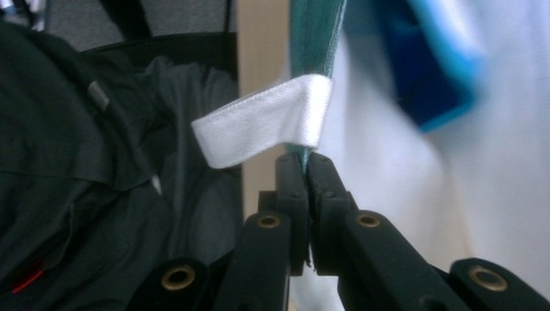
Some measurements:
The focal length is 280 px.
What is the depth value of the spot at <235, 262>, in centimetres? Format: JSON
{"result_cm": 5.7}
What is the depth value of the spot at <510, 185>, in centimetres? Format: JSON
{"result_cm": 27.4}
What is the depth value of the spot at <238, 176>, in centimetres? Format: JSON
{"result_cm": 40.0}
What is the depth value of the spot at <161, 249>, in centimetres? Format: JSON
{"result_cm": 32.1}
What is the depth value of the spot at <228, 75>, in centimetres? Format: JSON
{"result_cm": 42.6}
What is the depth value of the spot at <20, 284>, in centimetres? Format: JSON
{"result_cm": 27.4}
